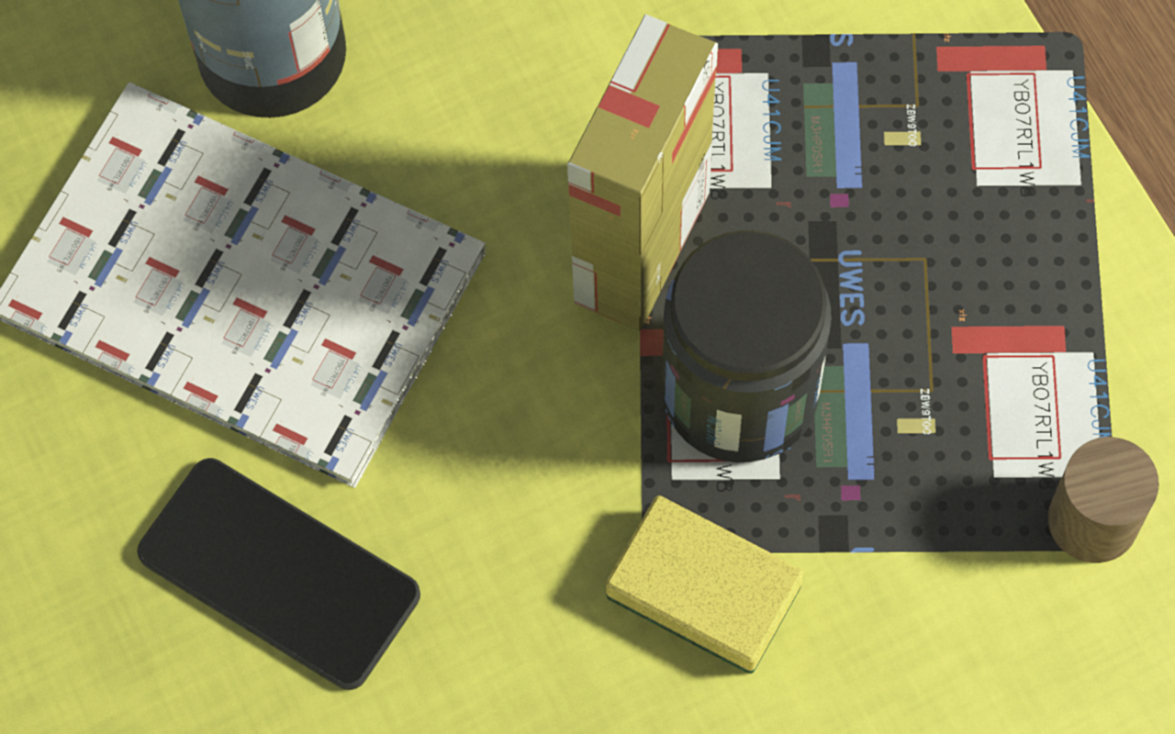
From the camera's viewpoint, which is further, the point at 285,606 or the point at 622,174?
the point at 285,606

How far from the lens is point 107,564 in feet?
5.195

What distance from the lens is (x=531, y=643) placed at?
5.129ft

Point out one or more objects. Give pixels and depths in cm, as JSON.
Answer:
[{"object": "jar", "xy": [744, 346], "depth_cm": 148.1}, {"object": "phone", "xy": [279, 573], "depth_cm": 157.1}]

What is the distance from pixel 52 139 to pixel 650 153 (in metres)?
0.405

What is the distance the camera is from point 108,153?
1.662 m

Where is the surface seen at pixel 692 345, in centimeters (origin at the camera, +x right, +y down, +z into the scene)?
(5.4, -1.1, 148.2)

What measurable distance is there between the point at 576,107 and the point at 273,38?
19.0 centimetres

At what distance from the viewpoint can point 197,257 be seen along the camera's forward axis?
163.7 centimetres

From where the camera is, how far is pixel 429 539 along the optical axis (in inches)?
62.44

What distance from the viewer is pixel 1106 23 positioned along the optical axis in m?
2.660

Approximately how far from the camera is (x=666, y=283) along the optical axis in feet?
5.381

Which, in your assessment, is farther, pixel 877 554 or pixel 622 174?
pixel 877 554

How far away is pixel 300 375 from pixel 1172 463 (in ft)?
1.594

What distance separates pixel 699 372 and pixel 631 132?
0.427 ft

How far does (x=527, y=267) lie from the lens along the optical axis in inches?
64.79

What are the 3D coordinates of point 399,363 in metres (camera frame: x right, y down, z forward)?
(-0.105, -0.002, 1.611)

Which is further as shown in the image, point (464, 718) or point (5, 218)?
point (5, 218)
